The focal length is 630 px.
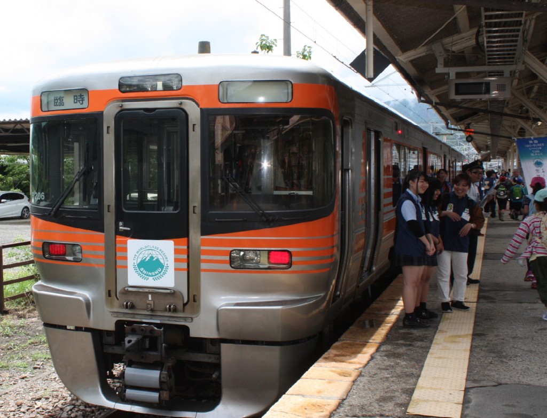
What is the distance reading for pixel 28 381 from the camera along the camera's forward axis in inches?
248

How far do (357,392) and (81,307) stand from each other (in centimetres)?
226

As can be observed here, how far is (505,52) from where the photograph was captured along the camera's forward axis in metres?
12.6

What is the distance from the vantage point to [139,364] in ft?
16.0

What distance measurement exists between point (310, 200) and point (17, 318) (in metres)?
5.50

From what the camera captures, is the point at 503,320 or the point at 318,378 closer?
the point at 318,378

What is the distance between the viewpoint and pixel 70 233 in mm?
5086

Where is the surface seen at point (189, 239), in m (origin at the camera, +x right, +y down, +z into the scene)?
(-0.64, 0.23, 4.79)

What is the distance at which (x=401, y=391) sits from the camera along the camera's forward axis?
4312mm

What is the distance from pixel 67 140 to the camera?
513 centimetres

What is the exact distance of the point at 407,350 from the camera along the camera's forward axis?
5.33 m

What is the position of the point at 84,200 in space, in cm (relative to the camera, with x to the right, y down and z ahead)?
(-153, -7, 507)

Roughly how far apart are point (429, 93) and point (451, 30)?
18.8 ft

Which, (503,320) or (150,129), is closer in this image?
(150,129)

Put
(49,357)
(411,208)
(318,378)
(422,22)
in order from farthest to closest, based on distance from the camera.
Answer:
(422,22) > (49,357) > (411,208) > (318,378)

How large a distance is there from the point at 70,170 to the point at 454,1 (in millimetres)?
4003

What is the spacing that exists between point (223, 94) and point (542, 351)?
3.38 metres

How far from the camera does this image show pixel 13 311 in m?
8.77

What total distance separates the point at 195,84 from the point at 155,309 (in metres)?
1.75

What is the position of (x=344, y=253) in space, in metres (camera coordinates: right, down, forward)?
(0.62, 0.39, 5.50)

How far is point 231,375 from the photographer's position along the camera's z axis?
4750 millimetres

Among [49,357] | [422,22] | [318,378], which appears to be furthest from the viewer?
[422,22]

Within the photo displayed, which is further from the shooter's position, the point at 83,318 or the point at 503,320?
the point at 503,320
